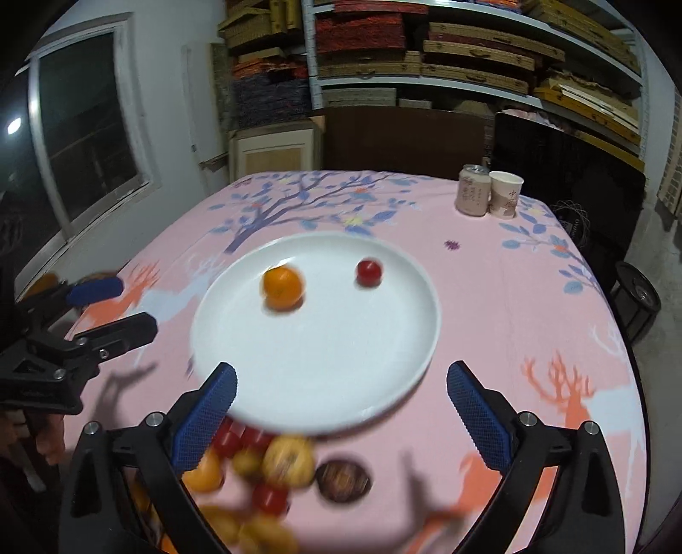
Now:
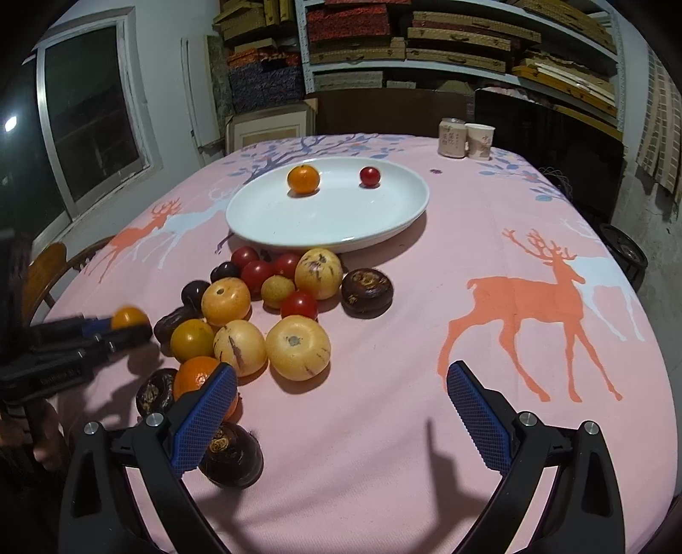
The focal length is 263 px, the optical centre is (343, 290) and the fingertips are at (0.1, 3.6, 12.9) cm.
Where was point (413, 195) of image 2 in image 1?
[421, 312]
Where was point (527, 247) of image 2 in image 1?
[545, 388]
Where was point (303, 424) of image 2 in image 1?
out of view
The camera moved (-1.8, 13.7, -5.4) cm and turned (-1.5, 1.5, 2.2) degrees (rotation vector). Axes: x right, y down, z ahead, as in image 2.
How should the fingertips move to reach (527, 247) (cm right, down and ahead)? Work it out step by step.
Same point in image 1: (545, 388)
Lens distortion: too large to triangulate
Estimated depth ≈ 25.3 cm
Right of the camera ≈ 21.9 cm
Down from the camera ≈ -5.1 cm
From the fingertips = (right, down, depth) − fingertips = (21.9, -5.1, 25.3) − (0.1, 3.6, 12.9) = (21.8, -8.7, 12.4) cm
Between the fingers? no
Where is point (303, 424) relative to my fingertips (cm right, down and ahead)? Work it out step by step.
Same point in image 1: out of view, so can't triangulate
Estimated depth ≈ 14.5 cm
Right of the camera ≈ -2.4 cm
Down from the camera ≈ 8.2 cm
From the fingertips = (right, down, depth) − fingertips = (-2.4, 8.2, 14.5) − (0.1, 3.6, 12.9) = (-2.5, 4.6, 1.6) cm
Between the fingers? no
